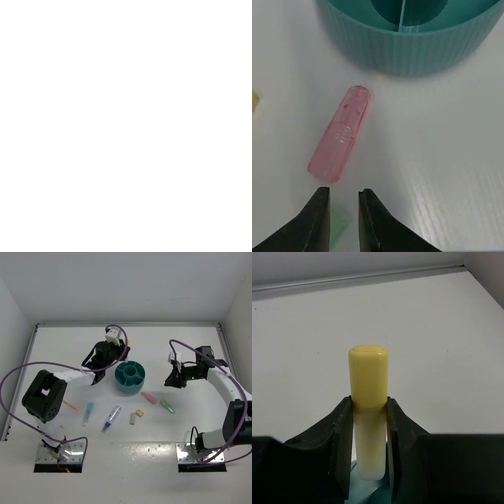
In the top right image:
The real-world length of the pink marker at [341, 132] comes to approximately 9 cm.
The pink marker at [341, 132] sits 28 cm from the camera.
From where the picture was taken, the green marker at [341, 225] is about 27 cm away.
